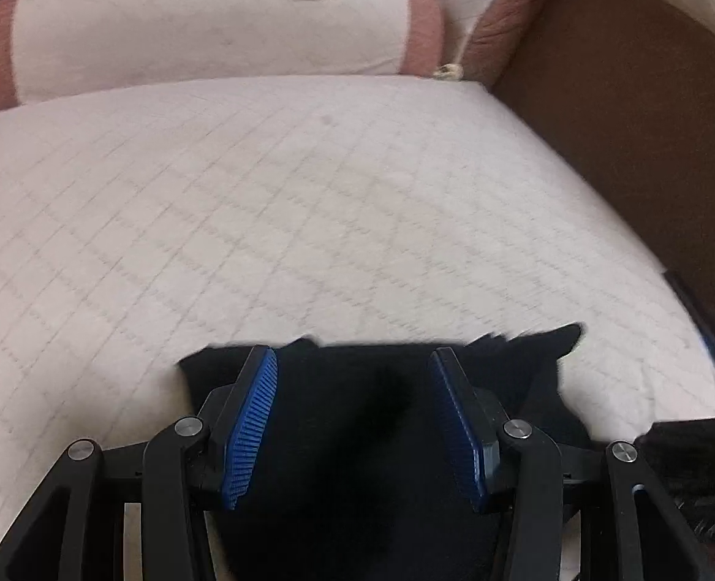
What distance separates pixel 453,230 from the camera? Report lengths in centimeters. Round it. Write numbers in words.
Thirty-three centimetres.
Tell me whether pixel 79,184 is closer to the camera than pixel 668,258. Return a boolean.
True
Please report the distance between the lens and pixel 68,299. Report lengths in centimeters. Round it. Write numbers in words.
Twenty centimetres.
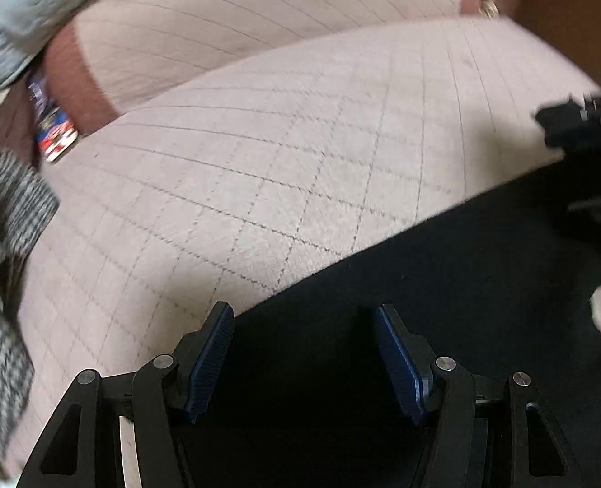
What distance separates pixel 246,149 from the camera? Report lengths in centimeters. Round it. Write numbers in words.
Twenty centimetres.
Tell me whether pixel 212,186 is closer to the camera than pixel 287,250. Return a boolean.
False
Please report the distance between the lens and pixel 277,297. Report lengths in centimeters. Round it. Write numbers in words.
Fourteen centimetres.
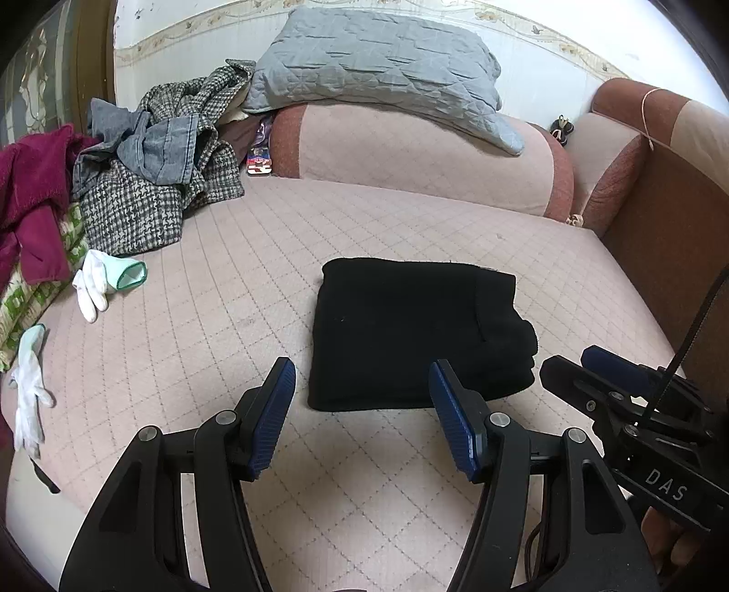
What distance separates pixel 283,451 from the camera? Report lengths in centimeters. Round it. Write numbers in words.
Eighteen centimetres.
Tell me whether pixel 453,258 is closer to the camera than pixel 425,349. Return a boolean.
False
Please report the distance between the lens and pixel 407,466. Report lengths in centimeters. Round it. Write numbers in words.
Eighteen centimetres.
